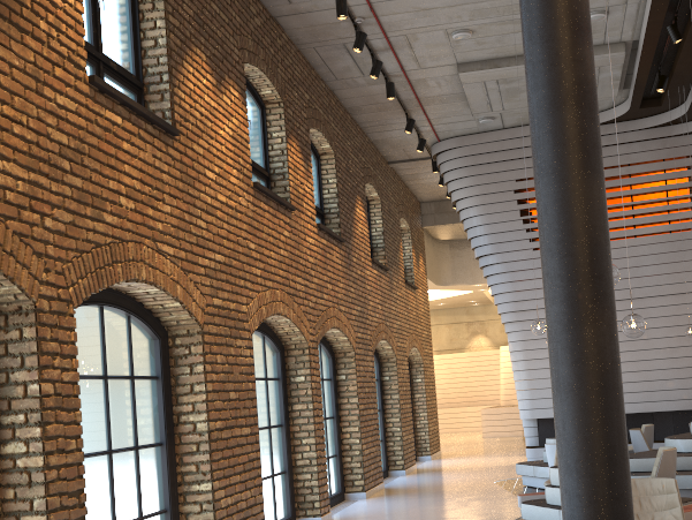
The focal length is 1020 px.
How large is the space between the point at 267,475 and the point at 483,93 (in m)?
7.18

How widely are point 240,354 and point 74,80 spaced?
368cm

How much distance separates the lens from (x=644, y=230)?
1746 cm

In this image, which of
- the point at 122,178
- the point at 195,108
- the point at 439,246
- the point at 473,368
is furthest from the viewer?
the point at 473,368

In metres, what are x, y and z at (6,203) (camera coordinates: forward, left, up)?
(5.95, 1.96, 0.32)

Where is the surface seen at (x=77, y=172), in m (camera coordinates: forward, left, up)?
(6.85, 1.78, 0.57)

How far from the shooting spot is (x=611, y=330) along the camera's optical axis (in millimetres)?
5298

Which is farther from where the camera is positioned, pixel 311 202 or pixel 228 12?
pixel 311 202

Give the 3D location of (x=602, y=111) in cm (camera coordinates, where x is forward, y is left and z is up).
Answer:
(1774, -445, 256)

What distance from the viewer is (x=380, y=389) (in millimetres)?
18943

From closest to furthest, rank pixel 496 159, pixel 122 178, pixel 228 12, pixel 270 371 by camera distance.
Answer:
1. pixel 122 178
2. pixel 228 12
3. pixel 270 371
4. pixel 496 159

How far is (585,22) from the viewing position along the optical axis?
5.52 metres

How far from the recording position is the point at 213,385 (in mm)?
8988

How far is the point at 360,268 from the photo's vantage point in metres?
16.5

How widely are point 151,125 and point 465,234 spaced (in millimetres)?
22802

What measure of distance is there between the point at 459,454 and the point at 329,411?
945cm

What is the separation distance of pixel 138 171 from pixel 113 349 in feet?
4.58

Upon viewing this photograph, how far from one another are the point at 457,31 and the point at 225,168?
4.73 meters

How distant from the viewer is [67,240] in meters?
6.59

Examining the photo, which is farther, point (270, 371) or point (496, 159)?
point (496, 159)

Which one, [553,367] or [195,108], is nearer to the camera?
[553,367]

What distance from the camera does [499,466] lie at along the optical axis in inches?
759

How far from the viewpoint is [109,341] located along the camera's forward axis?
790 cm
